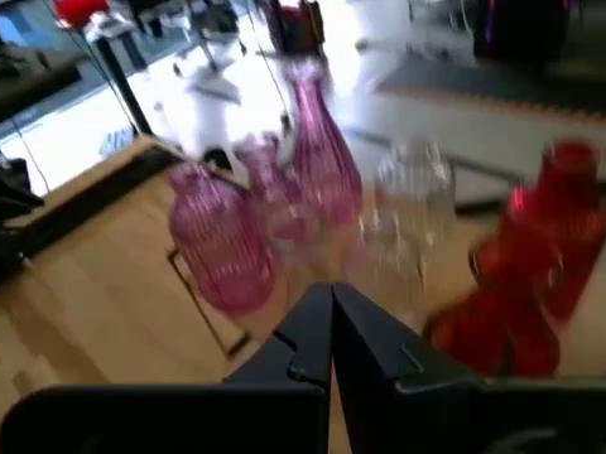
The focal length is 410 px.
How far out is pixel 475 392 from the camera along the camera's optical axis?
3.9 cm

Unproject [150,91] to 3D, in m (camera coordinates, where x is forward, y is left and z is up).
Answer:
(3.430, 1.290, 1.151)

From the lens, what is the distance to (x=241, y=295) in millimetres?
333

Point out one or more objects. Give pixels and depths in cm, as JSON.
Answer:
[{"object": "pink vases", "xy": [222, 246], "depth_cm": 30.3}]

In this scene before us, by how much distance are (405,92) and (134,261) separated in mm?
2365

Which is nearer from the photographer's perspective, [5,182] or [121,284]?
[5,182]

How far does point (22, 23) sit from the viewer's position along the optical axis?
296.4 centimetres

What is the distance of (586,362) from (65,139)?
333.3 centimetres

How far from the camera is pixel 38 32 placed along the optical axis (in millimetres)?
2890

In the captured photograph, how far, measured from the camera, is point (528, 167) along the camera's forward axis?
191.4 cm

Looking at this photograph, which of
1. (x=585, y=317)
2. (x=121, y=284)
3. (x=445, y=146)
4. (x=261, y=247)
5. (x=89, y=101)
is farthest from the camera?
(x=89, y=101)

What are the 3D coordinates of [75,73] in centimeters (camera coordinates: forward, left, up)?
(105.4, 59.9, 40.3)

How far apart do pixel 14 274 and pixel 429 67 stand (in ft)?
9.14

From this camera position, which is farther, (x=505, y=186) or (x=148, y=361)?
(x=505, y=186)

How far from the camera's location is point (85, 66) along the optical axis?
3.515ft

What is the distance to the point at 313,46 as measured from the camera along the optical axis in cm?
326.0

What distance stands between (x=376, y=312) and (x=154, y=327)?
1.690 ft

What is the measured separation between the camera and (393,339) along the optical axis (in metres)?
0.07
